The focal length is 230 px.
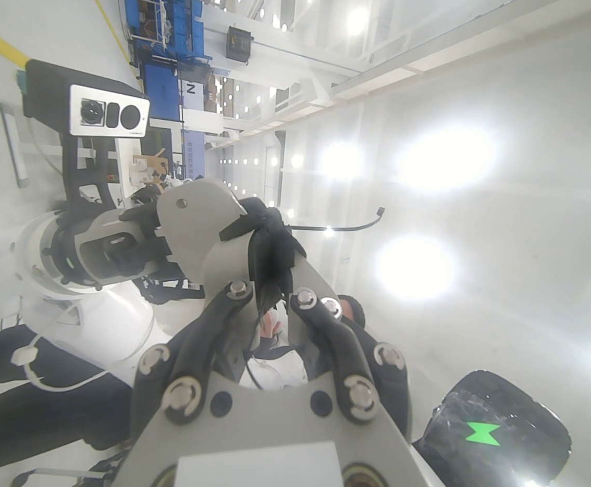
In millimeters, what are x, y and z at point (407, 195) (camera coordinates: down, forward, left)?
(-605, 2971, -1360)

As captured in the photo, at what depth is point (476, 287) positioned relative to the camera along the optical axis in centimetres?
243.8

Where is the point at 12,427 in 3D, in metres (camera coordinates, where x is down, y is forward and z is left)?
(0.444, 0.516, 0.686)

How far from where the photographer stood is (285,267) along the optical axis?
0.126m

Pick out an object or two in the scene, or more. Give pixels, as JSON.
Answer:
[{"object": "strap", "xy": [344, 229]}]

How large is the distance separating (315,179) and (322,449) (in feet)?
16.606

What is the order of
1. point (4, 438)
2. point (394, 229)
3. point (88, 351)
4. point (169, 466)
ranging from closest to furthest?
point (169, 466) < point (88, 351) < point (4, 438) < point (394, 229)

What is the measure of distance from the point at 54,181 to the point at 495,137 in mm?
3587

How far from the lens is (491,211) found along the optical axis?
2326 mm

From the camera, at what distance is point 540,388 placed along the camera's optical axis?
2.072 metres

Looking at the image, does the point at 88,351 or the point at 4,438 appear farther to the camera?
the point at 4,438

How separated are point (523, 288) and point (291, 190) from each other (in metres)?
4.463

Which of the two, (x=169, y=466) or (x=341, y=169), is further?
(x=341, y=169)

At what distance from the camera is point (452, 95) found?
247.7cm

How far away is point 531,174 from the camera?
1.982m

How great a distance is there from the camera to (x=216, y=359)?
0.255 ft

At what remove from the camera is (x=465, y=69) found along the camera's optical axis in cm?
229.6

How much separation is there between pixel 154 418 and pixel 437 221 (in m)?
3.144
